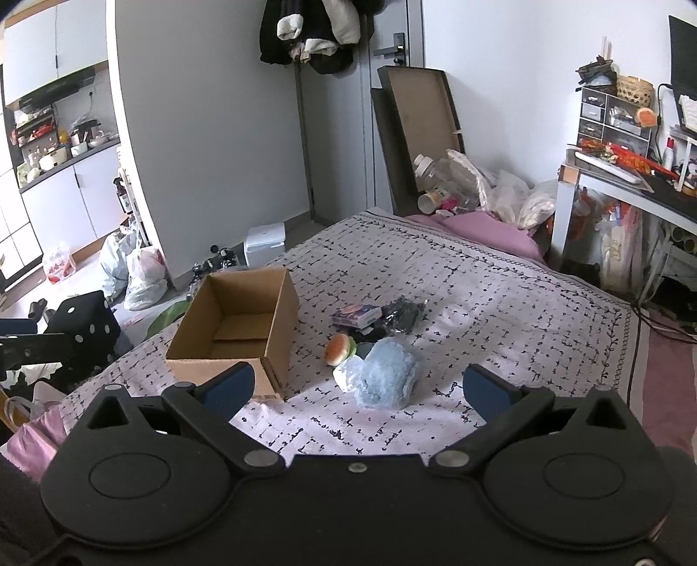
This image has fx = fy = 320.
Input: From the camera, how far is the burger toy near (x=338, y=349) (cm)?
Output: Maybe 45.1 cm.
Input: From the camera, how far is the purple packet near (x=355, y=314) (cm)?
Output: Maybe 51.7 cm.
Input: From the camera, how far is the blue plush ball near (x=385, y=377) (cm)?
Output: Maybe 36.0 cm.
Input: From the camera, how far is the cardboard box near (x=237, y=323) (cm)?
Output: Maybe 56.3 cm.
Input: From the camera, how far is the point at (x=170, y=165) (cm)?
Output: Maybe 120.6 cm.
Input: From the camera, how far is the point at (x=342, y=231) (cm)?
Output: Maybe 80.4 cm.
